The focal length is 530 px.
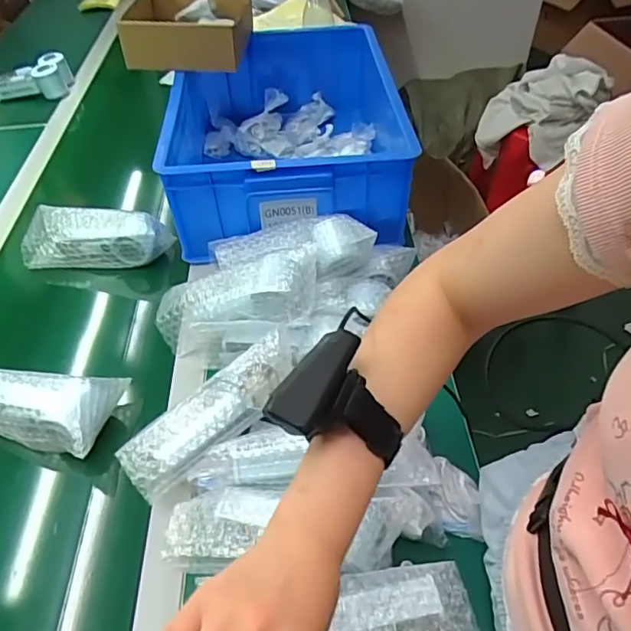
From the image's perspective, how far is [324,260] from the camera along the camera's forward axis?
25.88 inches

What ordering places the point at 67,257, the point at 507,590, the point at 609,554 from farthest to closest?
1. the point at 67,257
2. the point at 507,590
3. the point at 609,554

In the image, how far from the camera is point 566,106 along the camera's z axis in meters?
1.285

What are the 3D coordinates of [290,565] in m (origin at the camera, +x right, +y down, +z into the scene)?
(-0.013, 0.130, 0.279)

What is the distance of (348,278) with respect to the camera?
66.5cm

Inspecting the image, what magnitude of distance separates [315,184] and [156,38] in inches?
14.44

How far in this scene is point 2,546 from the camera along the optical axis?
0.866 metres

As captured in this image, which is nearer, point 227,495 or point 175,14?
point 227,495

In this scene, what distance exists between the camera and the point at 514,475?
0.466 m

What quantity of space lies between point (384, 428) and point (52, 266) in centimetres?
64.6

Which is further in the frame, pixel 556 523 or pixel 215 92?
pixel 215 92

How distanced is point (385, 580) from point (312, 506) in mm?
170

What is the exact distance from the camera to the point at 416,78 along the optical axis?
5.990ft

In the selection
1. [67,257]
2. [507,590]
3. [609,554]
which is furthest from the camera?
[67,257]

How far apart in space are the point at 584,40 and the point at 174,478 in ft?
7.883

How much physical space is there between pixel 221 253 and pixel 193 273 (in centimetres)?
10.9

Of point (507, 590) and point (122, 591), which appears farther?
point (122, 591)

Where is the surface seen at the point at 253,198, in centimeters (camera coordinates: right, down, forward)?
(-8.2, -15.5, 70.7)

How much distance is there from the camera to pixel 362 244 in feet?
2.098

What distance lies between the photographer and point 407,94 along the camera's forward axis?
1.876m

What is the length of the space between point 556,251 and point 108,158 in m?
1.404

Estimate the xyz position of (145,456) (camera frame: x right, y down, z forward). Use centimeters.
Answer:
(-16.6, 13.8, 52.1)

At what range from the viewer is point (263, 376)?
0.566 m
